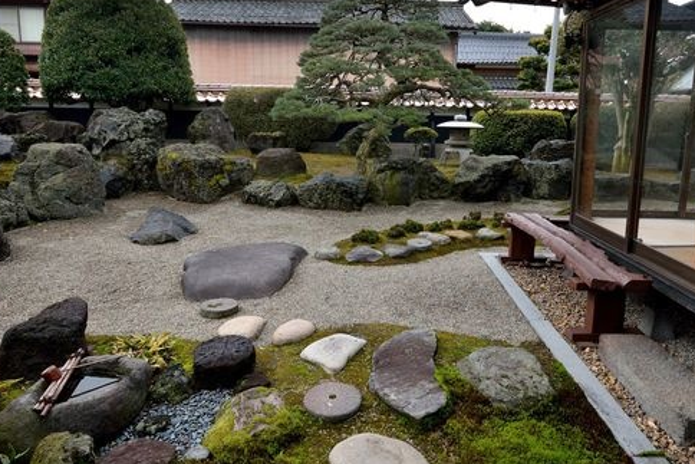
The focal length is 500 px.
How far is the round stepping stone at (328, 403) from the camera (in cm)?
282.0
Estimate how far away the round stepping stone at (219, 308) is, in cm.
423.0
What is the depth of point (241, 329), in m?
3.910
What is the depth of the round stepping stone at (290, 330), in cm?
378.1
